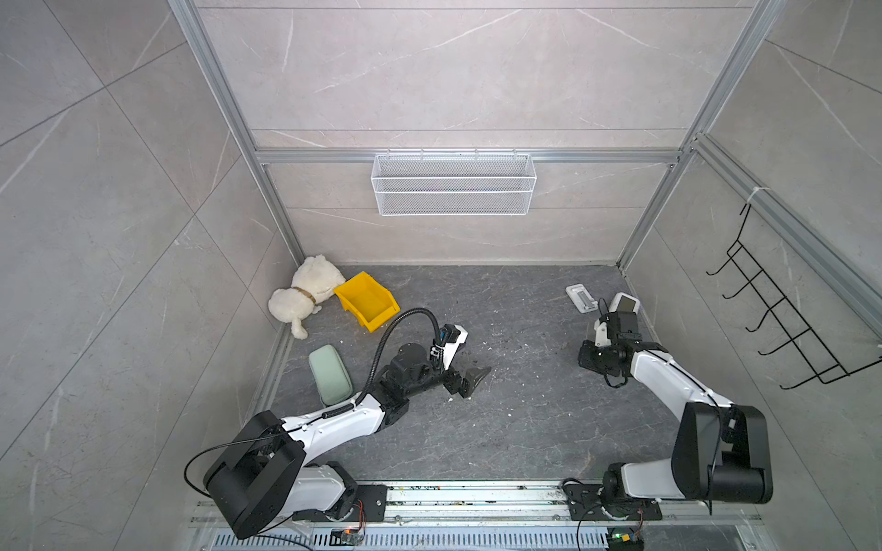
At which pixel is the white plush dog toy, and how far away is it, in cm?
(314, 278), 107.3 cm
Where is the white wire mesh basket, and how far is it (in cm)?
(407, 188), 90.5 cm
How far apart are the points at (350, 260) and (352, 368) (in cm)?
46.1
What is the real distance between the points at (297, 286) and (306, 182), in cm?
32.1
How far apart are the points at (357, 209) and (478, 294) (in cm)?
48.9
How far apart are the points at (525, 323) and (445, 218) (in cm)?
43.7
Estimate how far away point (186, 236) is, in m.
0.717
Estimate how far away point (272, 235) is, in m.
1.076
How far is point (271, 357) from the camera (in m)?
1.052
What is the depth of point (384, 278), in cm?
119.5
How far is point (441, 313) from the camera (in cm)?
109.4
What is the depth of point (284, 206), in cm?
108.2
